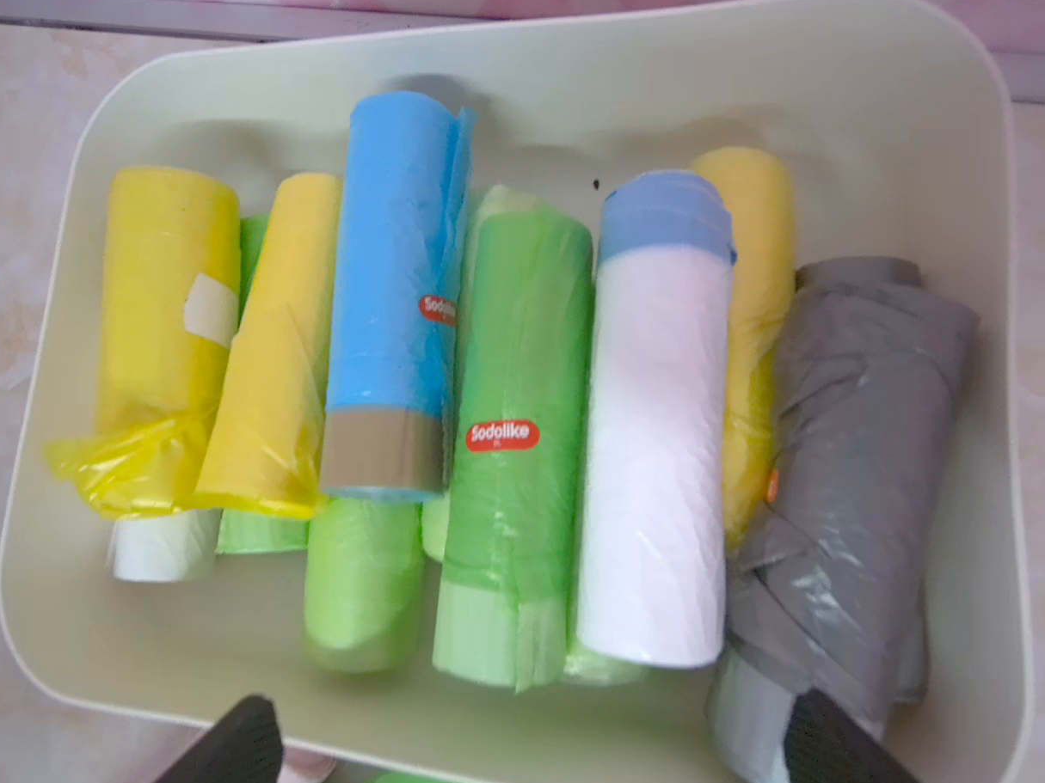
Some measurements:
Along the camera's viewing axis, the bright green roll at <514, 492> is 7 inches out.
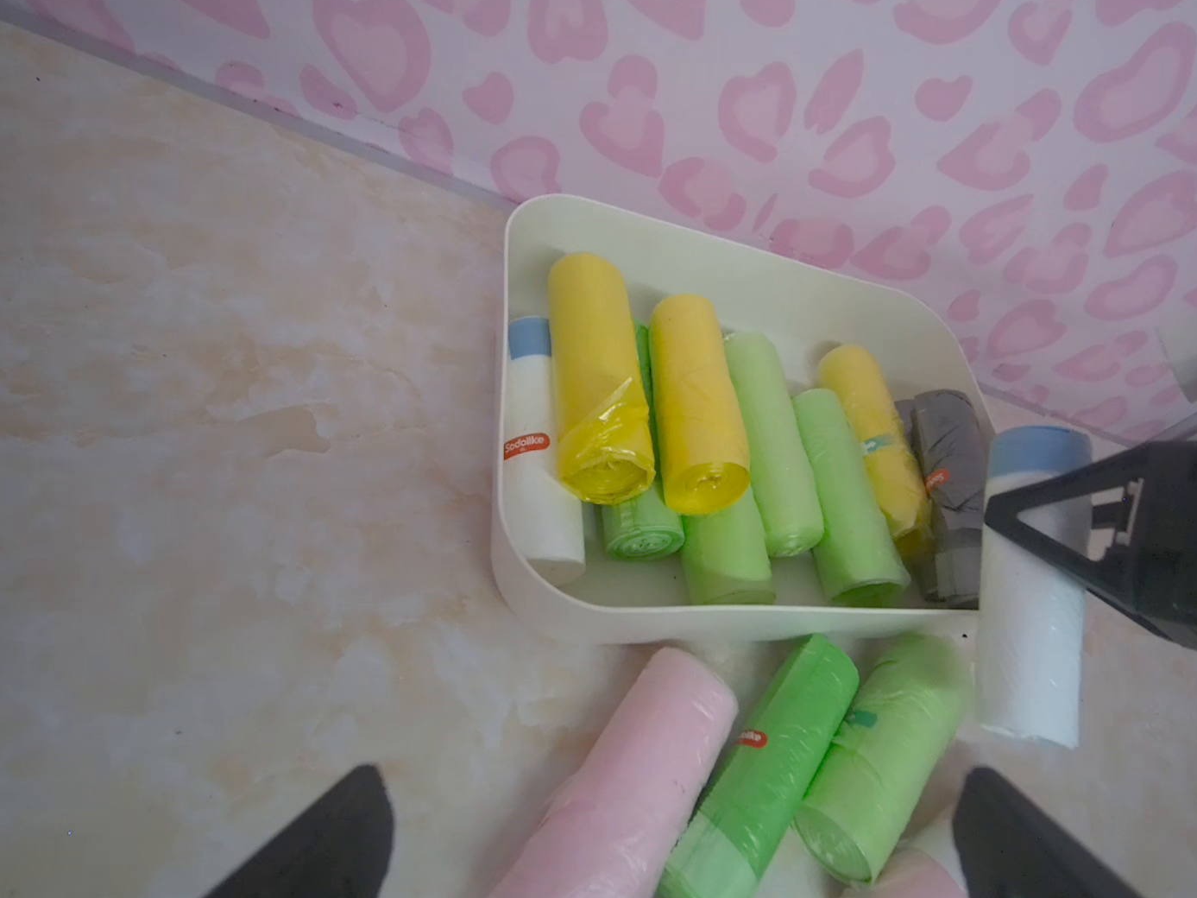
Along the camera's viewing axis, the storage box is 18 inches out.
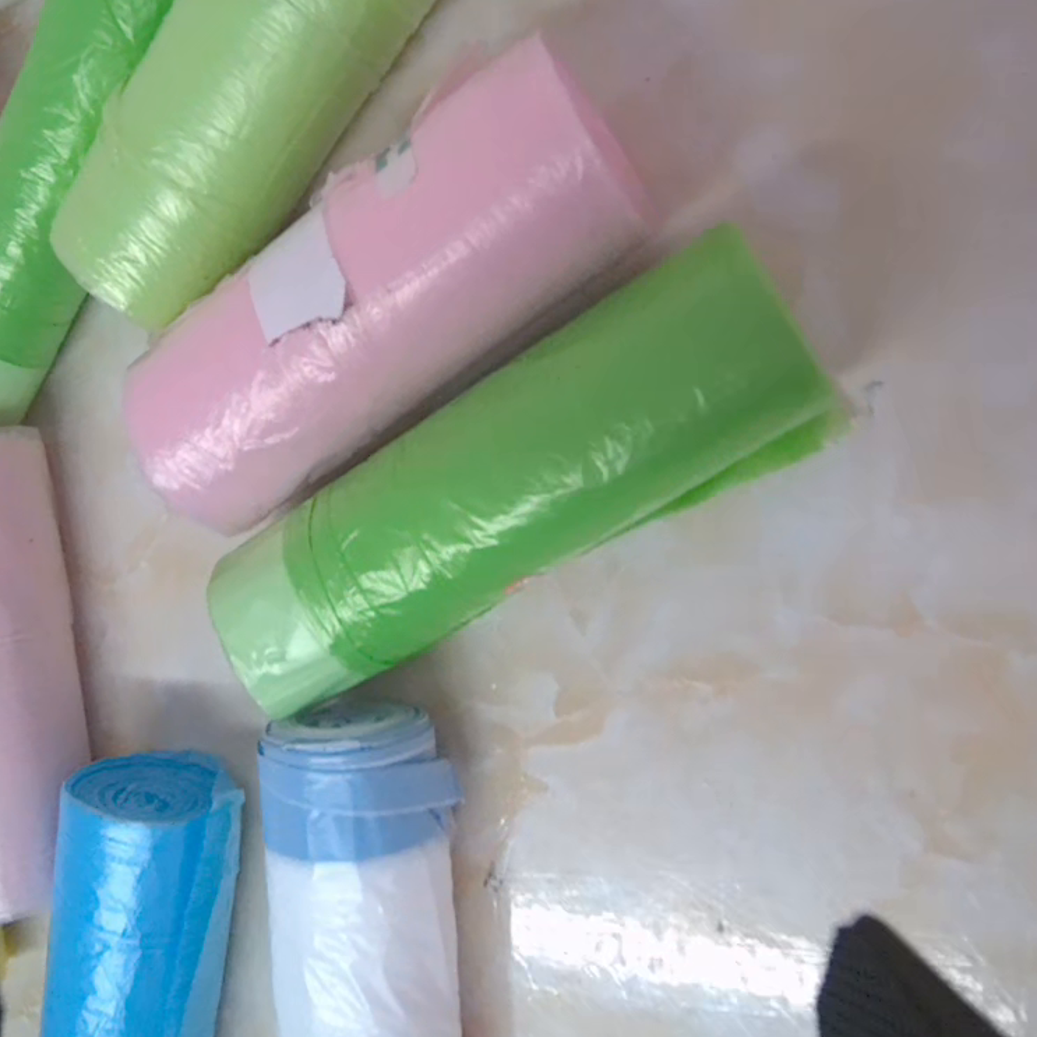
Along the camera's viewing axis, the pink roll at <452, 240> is 8 inches out.
